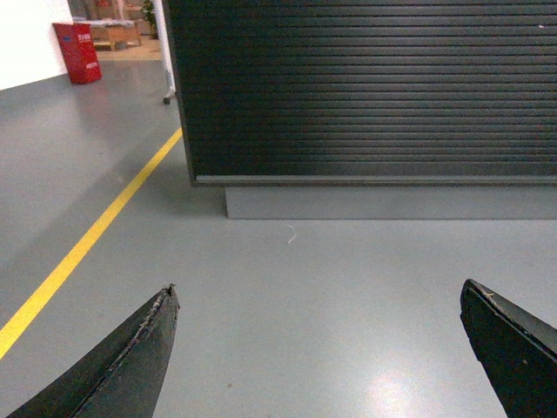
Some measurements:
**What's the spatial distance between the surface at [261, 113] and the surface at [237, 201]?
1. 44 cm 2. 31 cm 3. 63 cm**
2. 31 cm

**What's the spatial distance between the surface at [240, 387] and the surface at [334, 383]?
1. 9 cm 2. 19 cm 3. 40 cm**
2. 19 cm

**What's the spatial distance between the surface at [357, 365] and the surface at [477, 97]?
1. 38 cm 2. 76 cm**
2. 76 cm

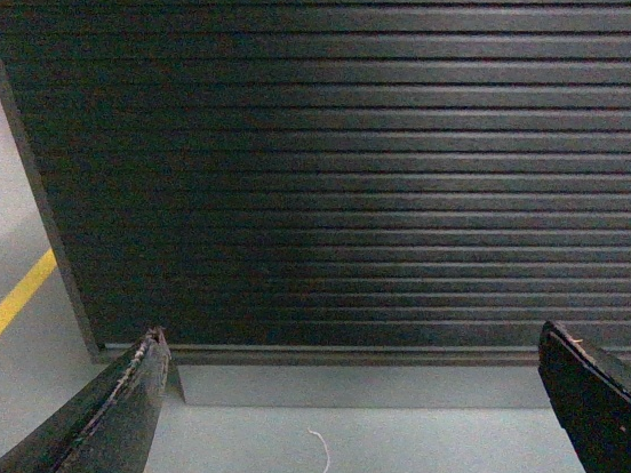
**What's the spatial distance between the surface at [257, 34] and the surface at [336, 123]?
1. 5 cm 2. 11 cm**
2. 11 cm

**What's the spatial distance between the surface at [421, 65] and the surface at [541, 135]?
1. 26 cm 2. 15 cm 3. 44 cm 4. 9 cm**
2. 15 cm

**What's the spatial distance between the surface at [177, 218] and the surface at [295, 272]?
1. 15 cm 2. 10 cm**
1. 15 cm

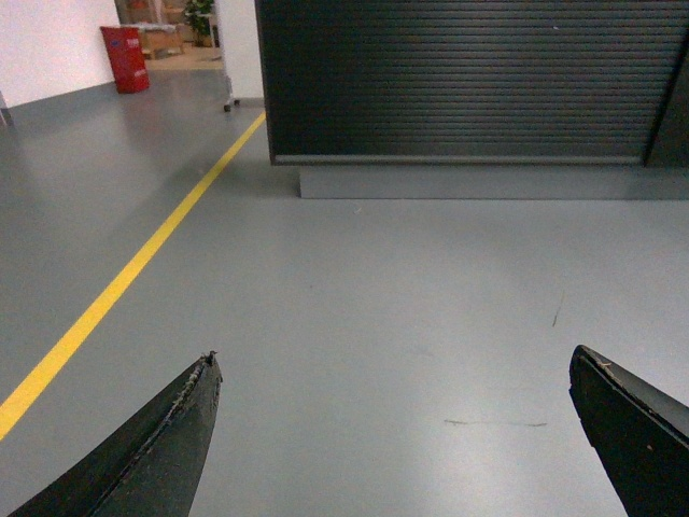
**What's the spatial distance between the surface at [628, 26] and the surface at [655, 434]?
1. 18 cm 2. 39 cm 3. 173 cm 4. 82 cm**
3. 173 cm

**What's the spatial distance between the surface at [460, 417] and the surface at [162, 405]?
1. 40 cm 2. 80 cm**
2. 80 cm

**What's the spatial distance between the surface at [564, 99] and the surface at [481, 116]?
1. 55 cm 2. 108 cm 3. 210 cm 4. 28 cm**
4. 28 cm

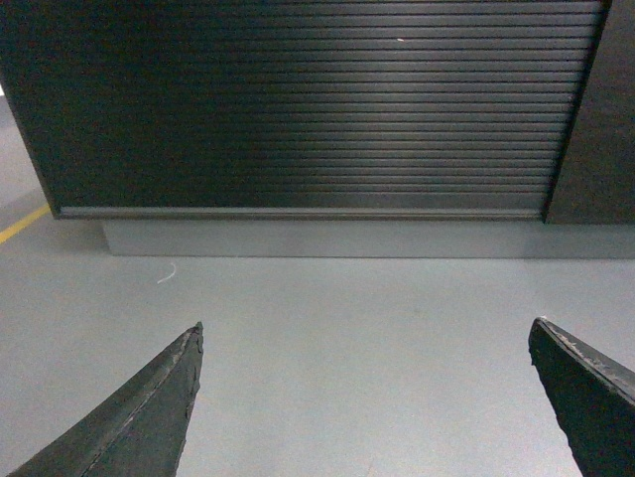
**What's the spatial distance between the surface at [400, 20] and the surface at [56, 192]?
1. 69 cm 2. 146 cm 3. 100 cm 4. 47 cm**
3. 100 cm

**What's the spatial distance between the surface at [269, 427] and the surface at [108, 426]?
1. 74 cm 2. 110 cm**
1. 74 cm

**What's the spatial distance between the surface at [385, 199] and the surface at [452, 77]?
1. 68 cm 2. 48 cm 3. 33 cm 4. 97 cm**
3. 33 cm

